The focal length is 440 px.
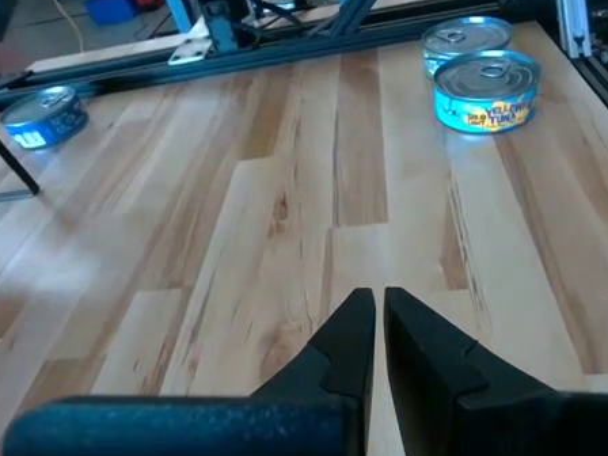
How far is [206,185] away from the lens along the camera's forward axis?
1.274ft

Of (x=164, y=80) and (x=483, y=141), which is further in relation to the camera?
(x=164, y=80)

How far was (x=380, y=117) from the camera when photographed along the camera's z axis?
0.403 m

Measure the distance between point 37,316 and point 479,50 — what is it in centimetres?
41.8

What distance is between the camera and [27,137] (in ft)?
1.677

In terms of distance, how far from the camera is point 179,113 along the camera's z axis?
508mm

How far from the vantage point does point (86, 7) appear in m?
4.119

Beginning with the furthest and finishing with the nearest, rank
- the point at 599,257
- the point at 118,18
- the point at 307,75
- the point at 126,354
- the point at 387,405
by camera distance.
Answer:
the point at 118,18
the point at 307,75
the point at 126,354
the point at 599,257
the point at 387,405

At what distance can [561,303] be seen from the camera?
224mm

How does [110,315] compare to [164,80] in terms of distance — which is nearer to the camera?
[110,315]

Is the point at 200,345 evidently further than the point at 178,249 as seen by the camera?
No

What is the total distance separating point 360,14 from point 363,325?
0.495m

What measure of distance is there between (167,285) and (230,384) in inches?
3.84

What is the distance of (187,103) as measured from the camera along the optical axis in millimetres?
521

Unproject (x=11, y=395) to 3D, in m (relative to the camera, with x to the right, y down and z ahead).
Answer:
(-0.172, 0.099, 0.272)

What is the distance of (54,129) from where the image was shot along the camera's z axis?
514 millimetres

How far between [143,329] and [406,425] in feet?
0.778

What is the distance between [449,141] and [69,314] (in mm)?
309

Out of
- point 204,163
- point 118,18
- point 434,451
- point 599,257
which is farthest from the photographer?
point 118,18

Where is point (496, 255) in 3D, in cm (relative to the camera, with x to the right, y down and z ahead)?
(11.6, 1.7, 25.7)

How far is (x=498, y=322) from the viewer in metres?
0.225

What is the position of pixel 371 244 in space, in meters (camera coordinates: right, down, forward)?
(0.045, 0.011, 0.289)

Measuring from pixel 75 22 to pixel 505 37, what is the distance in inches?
187.14
